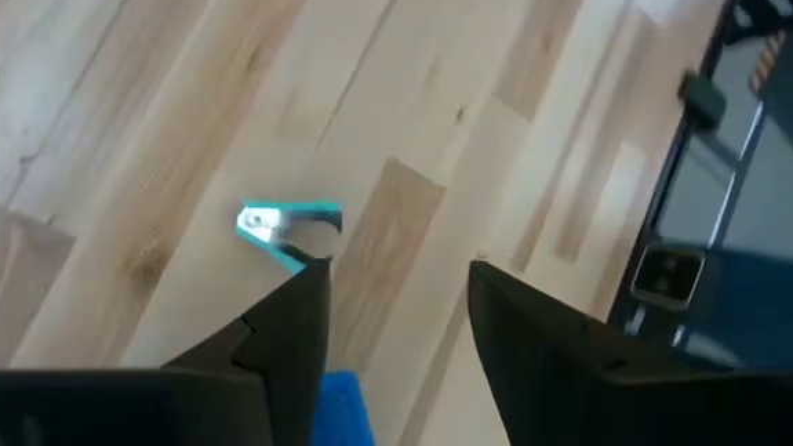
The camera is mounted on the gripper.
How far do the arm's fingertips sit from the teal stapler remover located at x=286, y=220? My estimate: 14.0 cm.
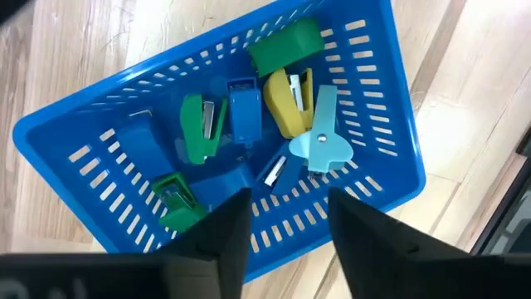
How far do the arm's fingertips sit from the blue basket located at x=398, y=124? My estimate: 6.7 cm.
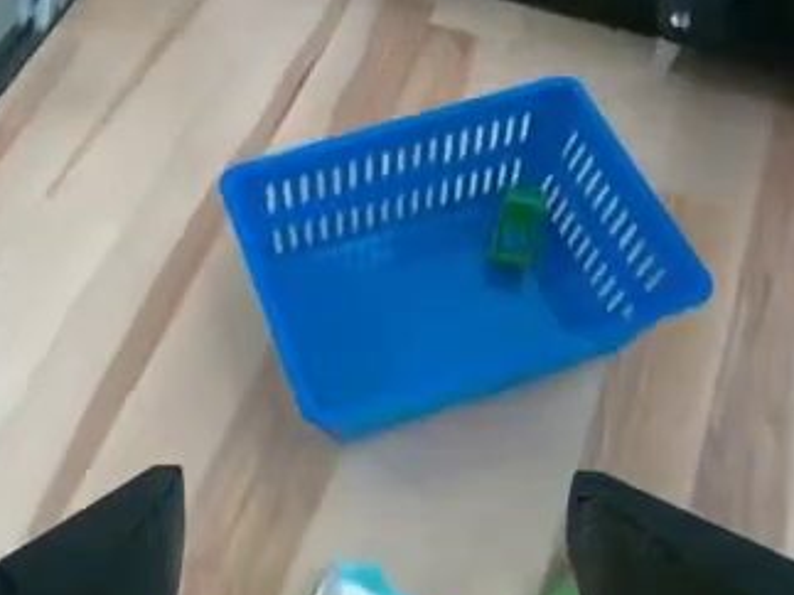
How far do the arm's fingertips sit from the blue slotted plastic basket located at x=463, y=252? My estimate: 26.0 cm.
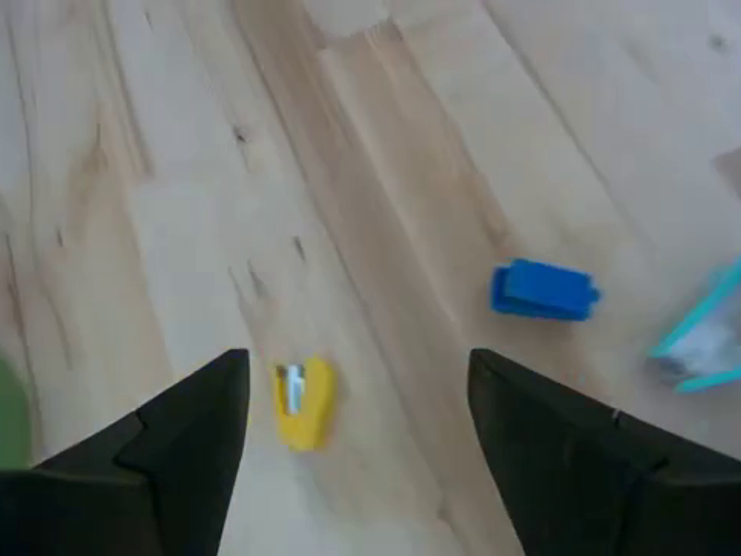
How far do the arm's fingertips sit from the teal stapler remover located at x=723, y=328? My estimate: 15.6 cm.
